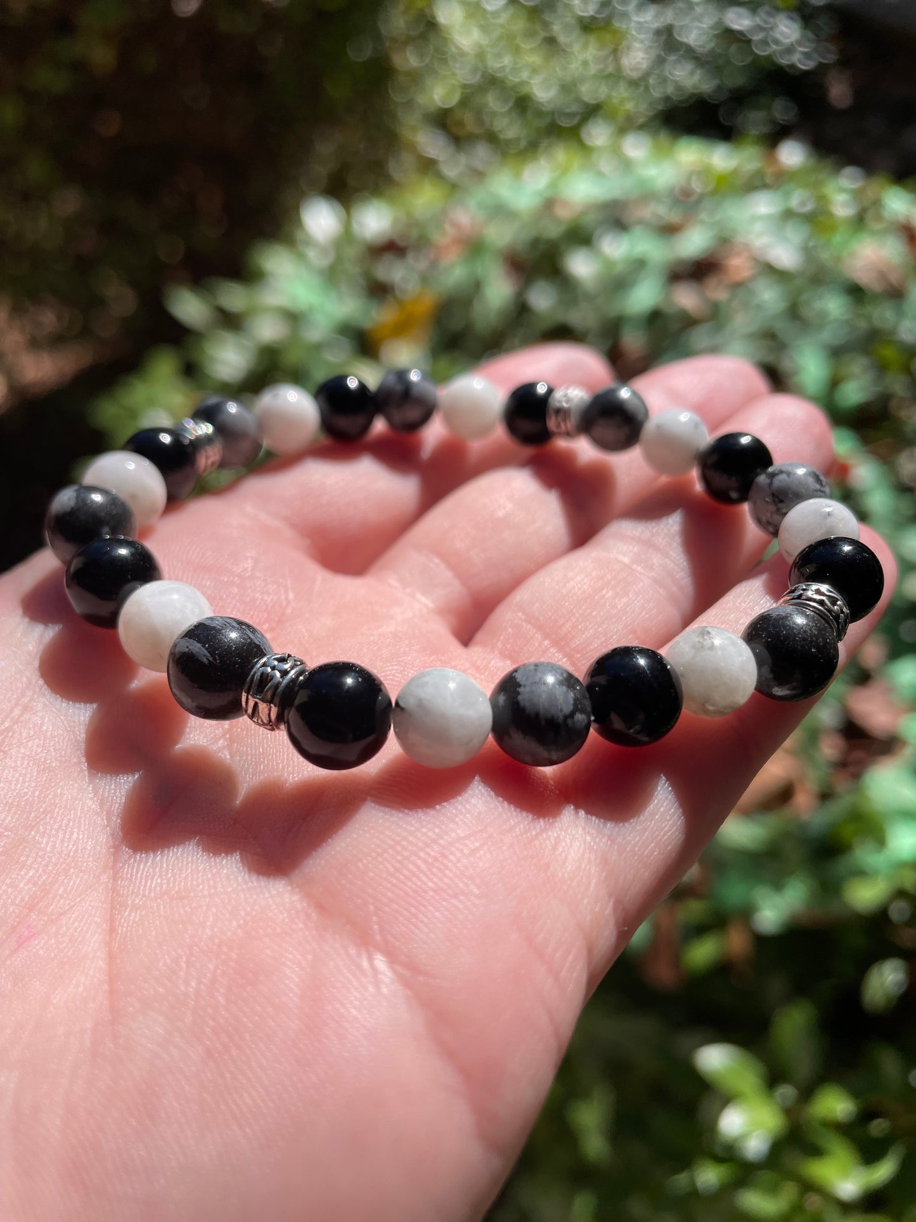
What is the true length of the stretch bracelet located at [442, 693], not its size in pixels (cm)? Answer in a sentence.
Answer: The object referred to as the stretch bracelet located at [442, 693] is roughly 7.0 cm long.
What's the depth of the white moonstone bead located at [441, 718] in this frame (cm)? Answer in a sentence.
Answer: From the viewpoint of this photo, the white moonstone bead located at [441, 718] is 10.2 cm away.
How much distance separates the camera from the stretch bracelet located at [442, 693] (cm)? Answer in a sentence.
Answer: The range from the camera to the stretch bracelet located at [442, 693] is 10.3 cm.
